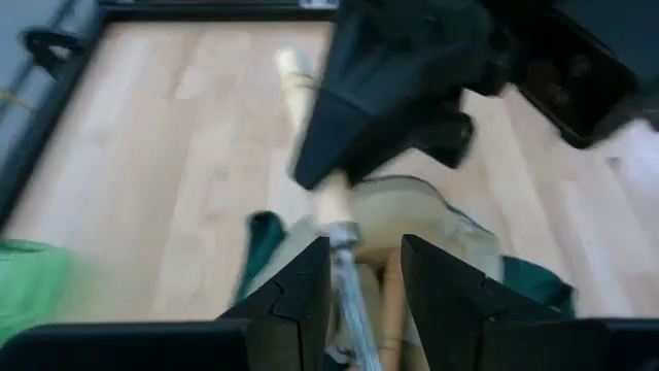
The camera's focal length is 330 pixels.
Of the point at <577, 280> and the point at <94, 62>, the one farther from the camera is the point at <94, 62>.
Of the pair the point at <78, 302> and the point at <478, 327>, the one farther out is the point at <78, 302>.
The distance between the camera and the point at <618, 213> comes out to 0.338 metres.
The range from the camera to the point at <139, 292> is 0.293 metres.
The direct distance between the point at <577, 280> and the point at <94, 62> works out to 0.611 metres.
The real-world distance between the point at <440, 17> and the point at <478, 327> is approximately 0.094 metres.
Along the camera's viewing axis, the point at <440, 17> is 0.107 metres out.
